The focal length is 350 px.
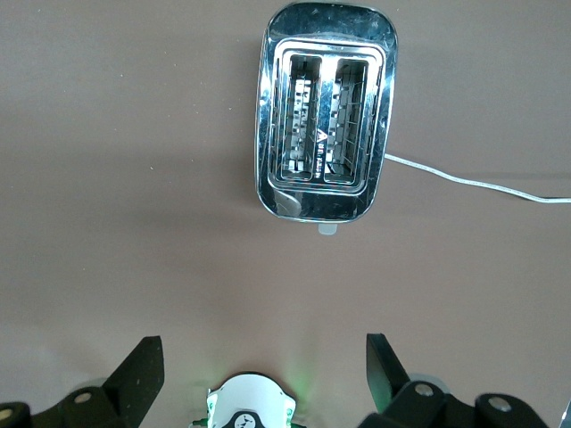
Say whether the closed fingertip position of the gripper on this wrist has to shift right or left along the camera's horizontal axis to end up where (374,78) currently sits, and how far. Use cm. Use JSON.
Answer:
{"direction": "right", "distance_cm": 10.8}

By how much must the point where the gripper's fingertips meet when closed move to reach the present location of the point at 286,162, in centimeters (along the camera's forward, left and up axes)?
(26.4, -1.0, 12.5)

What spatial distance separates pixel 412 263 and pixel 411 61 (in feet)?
1.15

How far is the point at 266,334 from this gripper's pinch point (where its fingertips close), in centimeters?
56.2

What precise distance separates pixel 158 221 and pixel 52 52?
31.7 cm

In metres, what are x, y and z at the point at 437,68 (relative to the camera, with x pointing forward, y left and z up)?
(0.540, -0.236, 0.232)

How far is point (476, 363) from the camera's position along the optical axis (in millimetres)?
704

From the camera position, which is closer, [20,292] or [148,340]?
[148,340]

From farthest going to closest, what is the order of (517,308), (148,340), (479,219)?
(517,308) → (479,219) → (148,340)

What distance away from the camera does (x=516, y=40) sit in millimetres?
525

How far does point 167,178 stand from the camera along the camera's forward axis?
0.60 meters

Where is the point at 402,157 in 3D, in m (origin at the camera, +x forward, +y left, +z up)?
(0.581, -0.194, 0.098)

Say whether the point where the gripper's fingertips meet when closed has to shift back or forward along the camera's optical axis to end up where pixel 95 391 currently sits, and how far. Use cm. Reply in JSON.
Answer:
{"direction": "back", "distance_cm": 5.7}

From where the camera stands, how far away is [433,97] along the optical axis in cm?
55.2

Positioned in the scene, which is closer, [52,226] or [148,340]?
[148,340]

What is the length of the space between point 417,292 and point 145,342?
2.002ft

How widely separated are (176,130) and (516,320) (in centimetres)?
73.1

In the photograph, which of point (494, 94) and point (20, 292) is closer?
point (494, 94)

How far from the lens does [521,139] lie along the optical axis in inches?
22.35

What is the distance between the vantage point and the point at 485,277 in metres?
0.65

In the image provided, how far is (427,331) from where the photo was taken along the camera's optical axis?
68.3cm

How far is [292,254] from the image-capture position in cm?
64.0

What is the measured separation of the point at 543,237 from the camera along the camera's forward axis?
2.028 feet

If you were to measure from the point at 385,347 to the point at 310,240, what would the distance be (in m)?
0.50

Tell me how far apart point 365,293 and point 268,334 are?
0.21 metres

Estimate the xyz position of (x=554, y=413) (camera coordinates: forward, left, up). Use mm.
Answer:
(736, -572, -425)

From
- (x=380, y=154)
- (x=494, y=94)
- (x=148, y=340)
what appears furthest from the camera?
(x=494, y=94)
